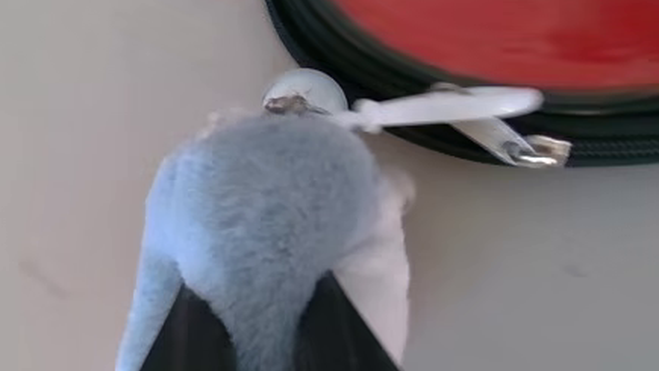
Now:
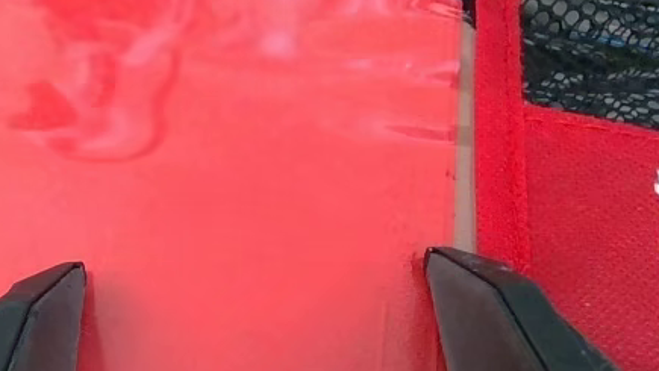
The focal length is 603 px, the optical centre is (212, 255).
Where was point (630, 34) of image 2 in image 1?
out of view
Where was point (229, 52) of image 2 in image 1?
out of view
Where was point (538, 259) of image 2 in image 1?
out of view
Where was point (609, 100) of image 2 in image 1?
out of view
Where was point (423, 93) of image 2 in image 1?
out of view
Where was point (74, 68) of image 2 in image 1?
out of view
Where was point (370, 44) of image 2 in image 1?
out of view
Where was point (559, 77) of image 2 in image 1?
out of view
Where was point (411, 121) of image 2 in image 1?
out of view
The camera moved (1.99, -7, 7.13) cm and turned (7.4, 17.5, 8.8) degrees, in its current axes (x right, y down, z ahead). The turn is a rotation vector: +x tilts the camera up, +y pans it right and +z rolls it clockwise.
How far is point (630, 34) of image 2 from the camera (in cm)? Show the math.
In image 1: out of view, so can't triangulate
Estimated depth ≈ 15.4 cm
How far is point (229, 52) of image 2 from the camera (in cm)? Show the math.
In image 1: out of view, so can't triangulate
Estimated depth ≈ 15.8 cm
